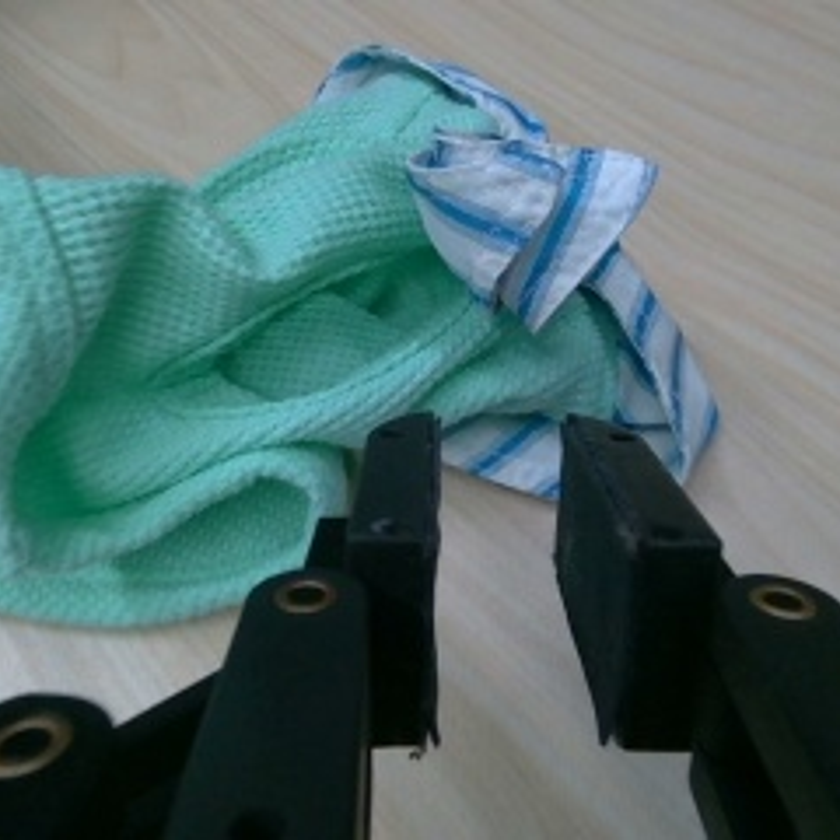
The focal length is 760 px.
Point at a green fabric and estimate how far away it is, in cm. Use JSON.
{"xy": [85, 474], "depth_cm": 15.0}
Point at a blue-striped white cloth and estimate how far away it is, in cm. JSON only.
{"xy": [530, 201], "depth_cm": 13.6}
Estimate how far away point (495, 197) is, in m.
0.136
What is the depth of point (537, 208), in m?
0.136
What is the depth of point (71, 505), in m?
0.150
